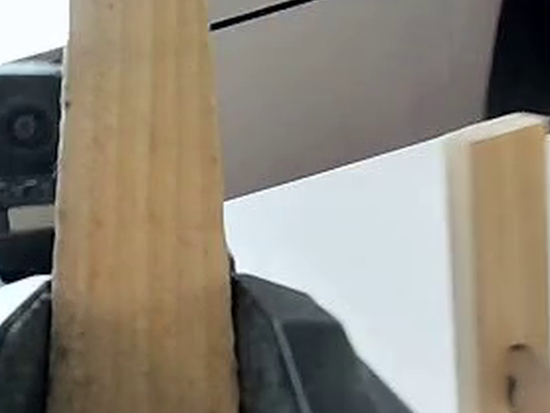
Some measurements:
Find the depth of point (88,178).
Point (88,178) sits about 10 cm away.

Point (6,184) and point (279,372): distance?
Somewhere around 17 cm.

what is distance between point (194,366) and point (228,313)
Best guess: 1 cm.

